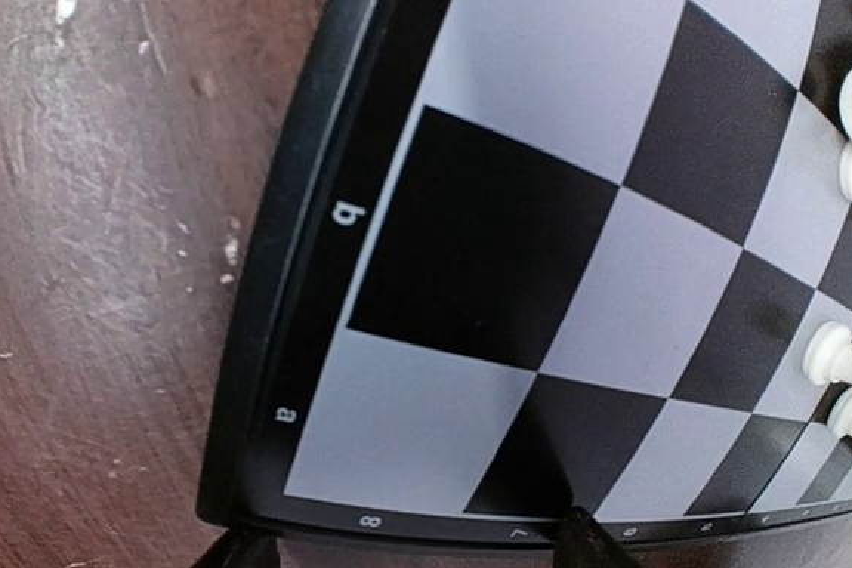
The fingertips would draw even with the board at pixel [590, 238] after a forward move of 13 mm.
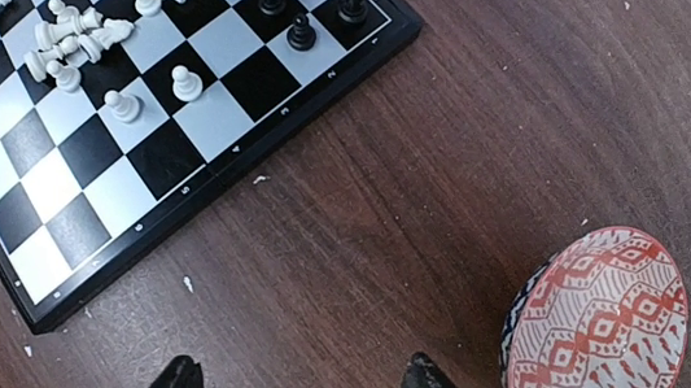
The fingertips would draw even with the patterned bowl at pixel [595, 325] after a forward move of 76 mm.
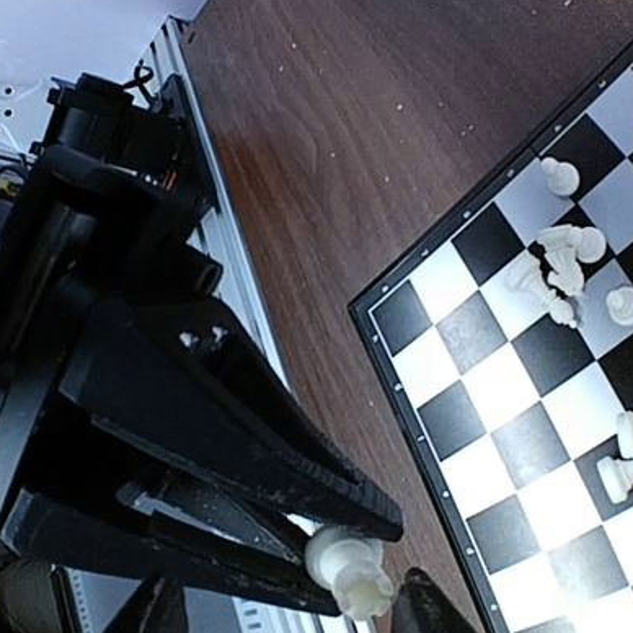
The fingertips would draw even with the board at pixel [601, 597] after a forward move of 57 mm.
